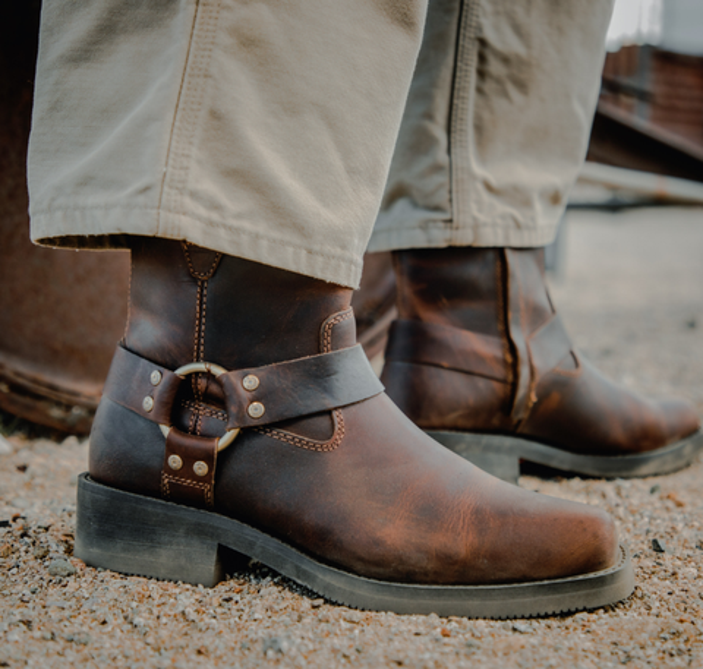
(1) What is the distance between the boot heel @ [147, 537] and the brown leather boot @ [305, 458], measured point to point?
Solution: 9.9 cm
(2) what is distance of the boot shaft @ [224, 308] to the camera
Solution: 50.2 cm
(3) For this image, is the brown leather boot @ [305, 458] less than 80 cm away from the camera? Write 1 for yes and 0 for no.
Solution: 1
